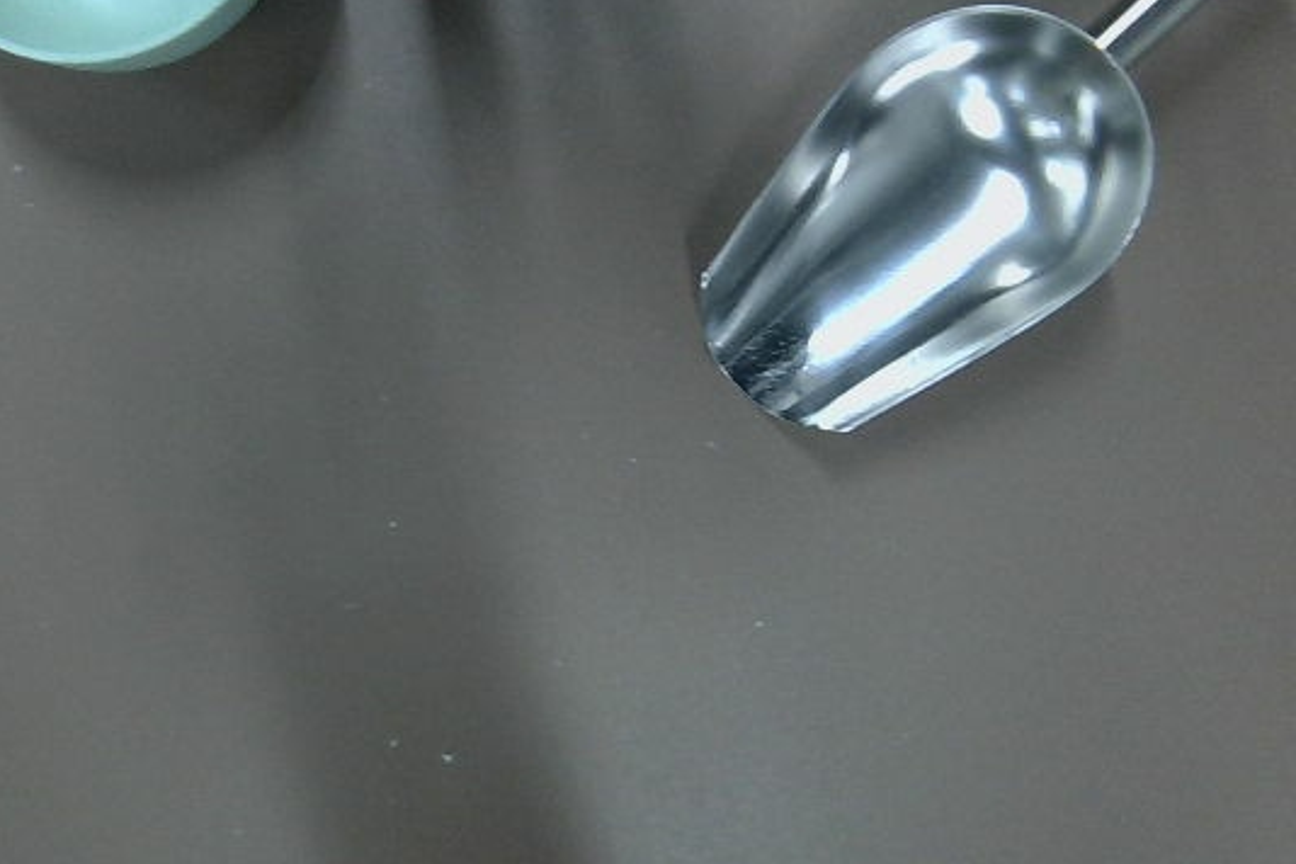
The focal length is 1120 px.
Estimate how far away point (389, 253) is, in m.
0.395
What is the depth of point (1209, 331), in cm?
37.2
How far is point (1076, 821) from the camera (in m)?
0.371
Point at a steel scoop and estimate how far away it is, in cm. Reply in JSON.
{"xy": [969, 183], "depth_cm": 35.2}
